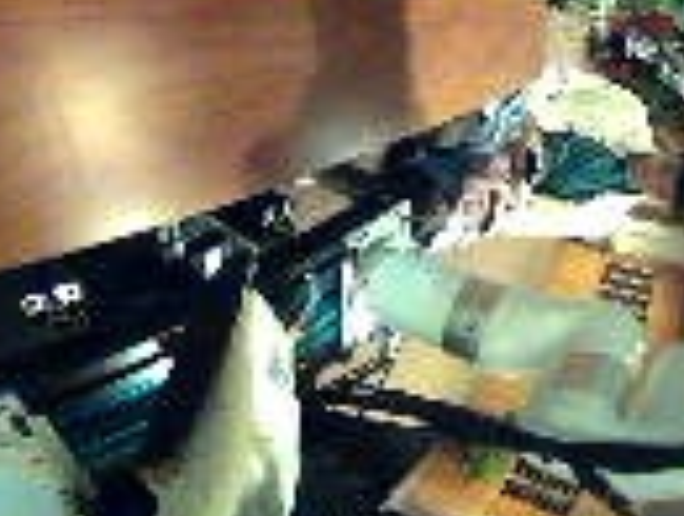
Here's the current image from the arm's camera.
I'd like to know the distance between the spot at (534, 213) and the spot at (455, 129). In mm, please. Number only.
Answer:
517
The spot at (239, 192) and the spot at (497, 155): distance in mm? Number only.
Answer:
767
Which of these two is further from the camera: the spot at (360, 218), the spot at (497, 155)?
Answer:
spot at (497, 155)
